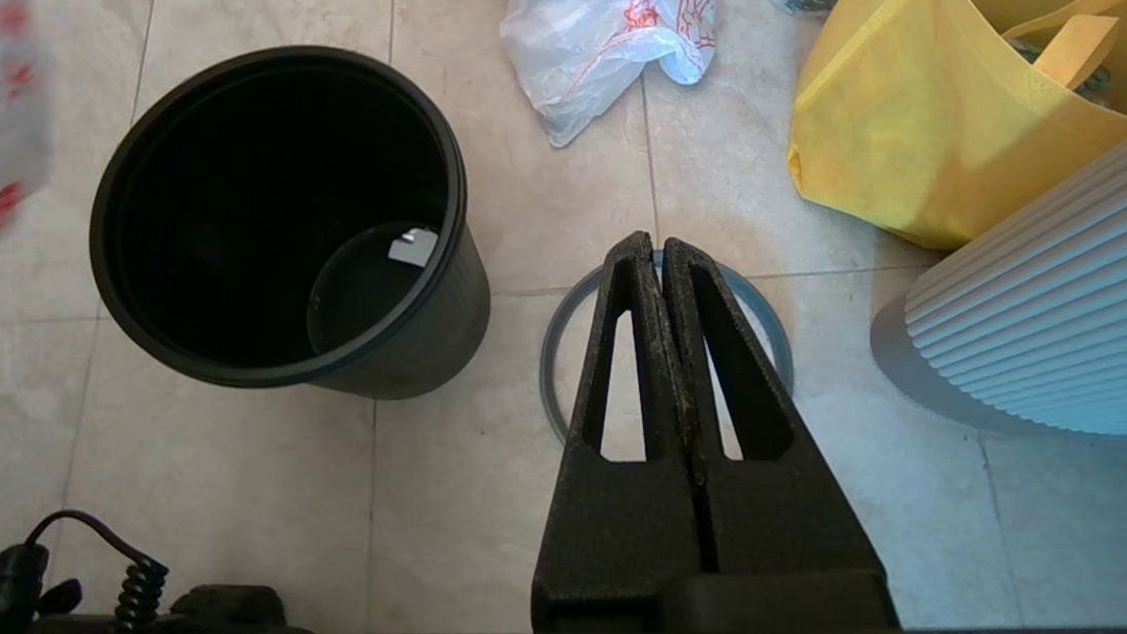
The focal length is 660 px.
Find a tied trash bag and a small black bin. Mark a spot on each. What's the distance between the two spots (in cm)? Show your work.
Tied trash bag: at (614, 5), depth ~ 70.9 cm
Small black bin: at (278, 219), depth ~ 66.1 cm
Difference in the image plane ~ 41.2 cm
Depth difference = 70.9 - 66.1 = 4.8 cm
Straight-line distance = sqrt(difference in the image plane**2 + depth difference**2) = sqrt(41.2**2 + 4.8**2) = 41.5 cm
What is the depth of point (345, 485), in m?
0.638
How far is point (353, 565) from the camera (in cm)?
62.0
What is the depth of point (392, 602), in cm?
61.1
